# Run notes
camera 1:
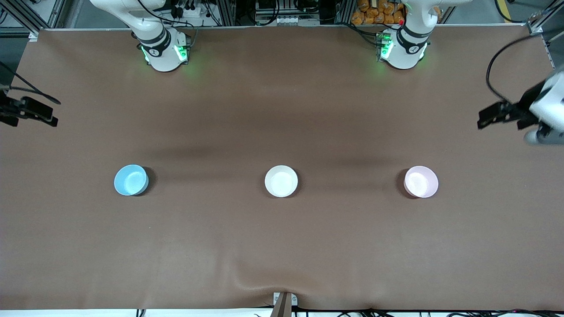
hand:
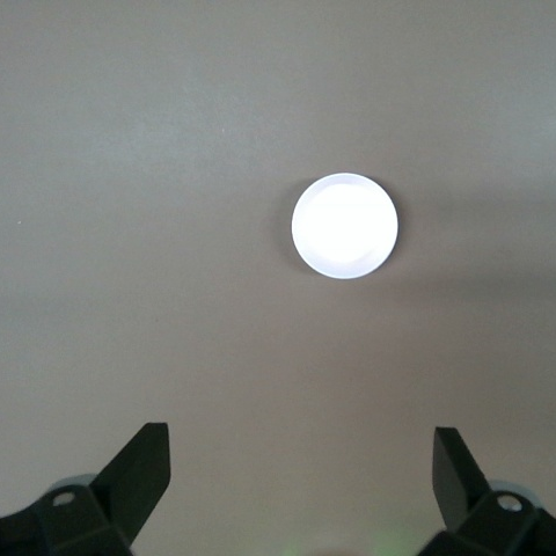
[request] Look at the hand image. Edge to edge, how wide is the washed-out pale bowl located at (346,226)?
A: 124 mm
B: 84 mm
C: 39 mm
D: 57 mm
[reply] A
